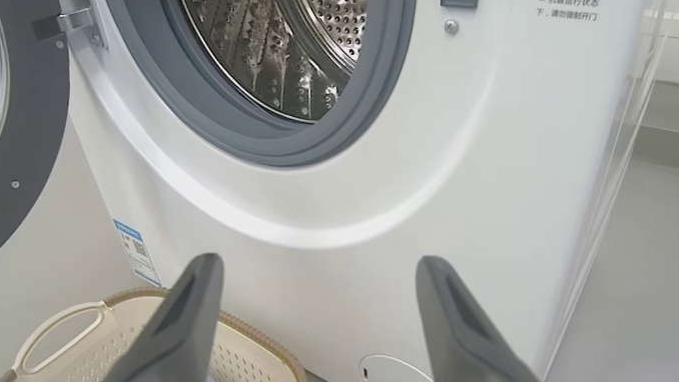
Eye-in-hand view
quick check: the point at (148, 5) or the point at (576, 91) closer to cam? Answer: point at (576, 91)
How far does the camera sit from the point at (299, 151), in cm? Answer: 42.9
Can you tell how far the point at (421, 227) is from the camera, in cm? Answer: 36.8
